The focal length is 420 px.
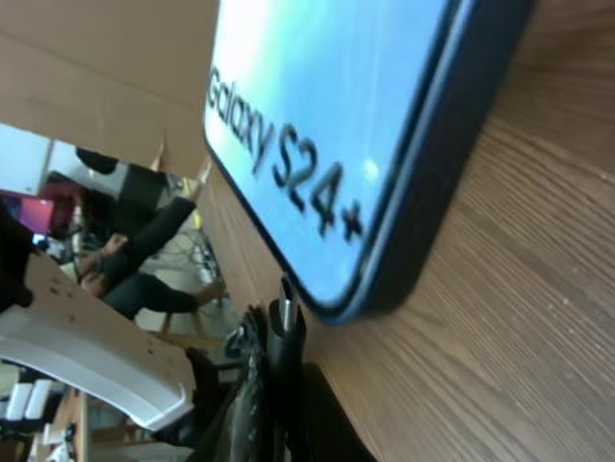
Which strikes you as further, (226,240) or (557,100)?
(226,240)

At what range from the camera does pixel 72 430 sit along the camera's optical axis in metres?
1.826

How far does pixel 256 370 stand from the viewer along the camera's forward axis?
8.4 cm

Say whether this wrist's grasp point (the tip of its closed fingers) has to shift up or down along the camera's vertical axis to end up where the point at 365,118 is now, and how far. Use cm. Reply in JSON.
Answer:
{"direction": "up", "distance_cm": 4.8}

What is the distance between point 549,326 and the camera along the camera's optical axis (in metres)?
0.298

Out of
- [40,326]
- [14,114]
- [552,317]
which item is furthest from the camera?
[14,114]

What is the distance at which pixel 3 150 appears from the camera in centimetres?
321.1

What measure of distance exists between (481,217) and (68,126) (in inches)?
30.12

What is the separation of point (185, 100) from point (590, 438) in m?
0.810

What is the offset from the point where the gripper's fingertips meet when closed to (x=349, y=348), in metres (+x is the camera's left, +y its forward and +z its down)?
(-0.048, 0.362, 0.094)

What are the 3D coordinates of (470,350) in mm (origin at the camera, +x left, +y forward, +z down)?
(-133, 342, 98)

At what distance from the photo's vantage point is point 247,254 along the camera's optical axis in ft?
2.275

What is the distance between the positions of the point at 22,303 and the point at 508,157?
376 mm

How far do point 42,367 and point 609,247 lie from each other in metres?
0.406

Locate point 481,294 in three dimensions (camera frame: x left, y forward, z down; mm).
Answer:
(-142, 344, 52)

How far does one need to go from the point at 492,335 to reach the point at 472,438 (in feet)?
0.267

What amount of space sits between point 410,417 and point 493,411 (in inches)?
3.26

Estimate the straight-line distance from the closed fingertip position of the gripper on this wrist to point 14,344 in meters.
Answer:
0.269

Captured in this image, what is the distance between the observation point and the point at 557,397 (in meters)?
0.284

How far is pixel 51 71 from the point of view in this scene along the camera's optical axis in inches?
28.90

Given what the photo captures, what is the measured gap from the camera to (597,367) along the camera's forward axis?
0.270 m

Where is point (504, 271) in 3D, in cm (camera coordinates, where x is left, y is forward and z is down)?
(-15.5, 33.3, 3.2)

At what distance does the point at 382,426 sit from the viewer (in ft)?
1.313

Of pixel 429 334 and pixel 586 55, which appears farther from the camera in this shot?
pixel 429 334

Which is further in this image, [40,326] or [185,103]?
[185,103]

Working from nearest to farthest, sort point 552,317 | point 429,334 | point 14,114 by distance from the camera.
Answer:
1. point 552,317
2. point 429,334
3. point 14,114

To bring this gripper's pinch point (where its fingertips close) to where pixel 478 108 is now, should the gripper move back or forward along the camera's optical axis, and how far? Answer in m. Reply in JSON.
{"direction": "back", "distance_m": 0.052}
